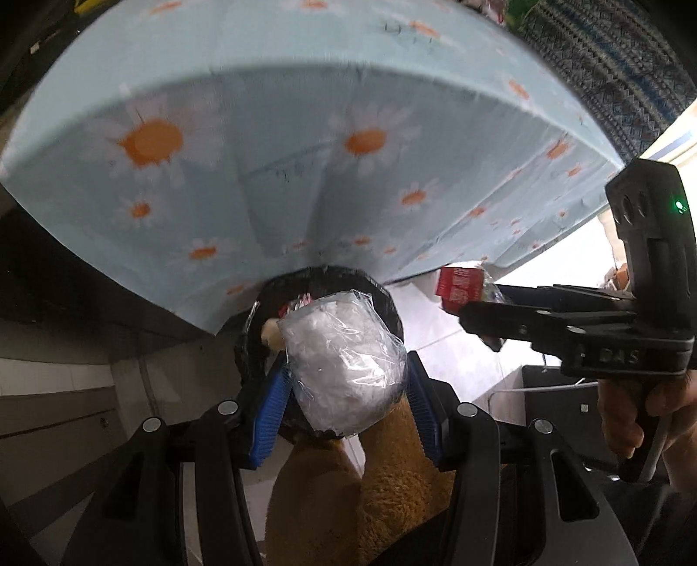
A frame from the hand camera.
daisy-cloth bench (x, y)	column 305, row 131
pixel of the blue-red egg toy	Not in frame.
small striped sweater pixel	Not in the image.
